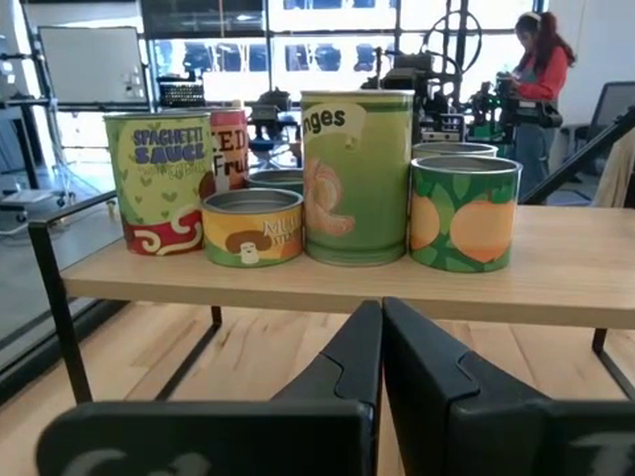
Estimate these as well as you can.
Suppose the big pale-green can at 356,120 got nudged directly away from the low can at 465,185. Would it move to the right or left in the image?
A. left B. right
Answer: A
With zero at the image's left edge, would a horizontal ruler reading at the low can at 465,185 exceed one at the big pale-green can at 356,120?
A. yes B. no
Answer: A
